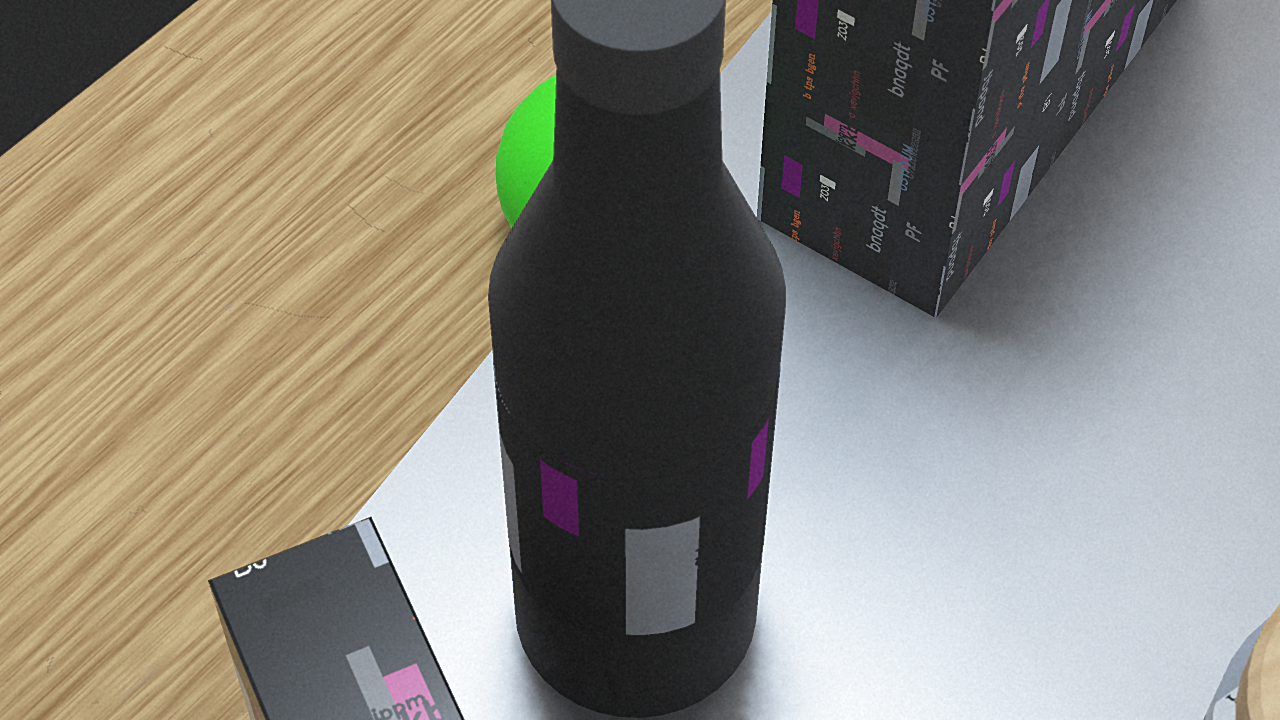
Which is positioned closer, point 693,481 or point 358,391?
point 693,481

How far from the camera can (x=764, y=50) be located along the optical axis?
711 mm

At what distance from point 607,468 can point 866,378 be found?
166 millimetres

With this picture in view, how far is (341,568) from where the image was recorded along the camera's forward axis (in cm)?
51.5

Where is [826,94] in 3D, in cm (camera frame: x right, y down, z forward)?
(4.6, -6.6, 61.6)

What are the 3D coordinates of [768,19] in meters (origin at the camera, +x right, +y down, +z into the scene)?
(0.037, -0.099, 0.717)

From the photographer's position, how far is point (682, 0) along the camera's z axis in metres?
0.42

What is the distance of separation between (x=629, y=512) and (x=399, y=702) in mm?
61

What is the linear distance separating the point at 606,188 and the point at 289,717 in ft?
0.43

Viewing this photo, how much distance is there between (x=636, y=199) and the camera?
446mm

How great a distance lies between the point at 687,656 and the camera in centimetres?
57.5

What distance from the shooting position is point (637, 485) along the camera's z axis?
0.50 metres

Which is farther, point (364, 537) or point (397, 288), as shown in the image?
point (397, 288)

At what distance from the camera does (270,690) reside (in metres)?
0.50

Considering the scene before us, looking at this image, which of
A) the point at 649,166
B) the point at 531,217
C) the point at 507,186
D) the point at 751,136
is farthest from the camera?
the point at 751,136

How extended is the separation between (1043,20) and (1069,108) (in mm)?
76

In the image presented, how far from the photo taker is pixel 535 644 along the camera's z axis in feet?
1.94
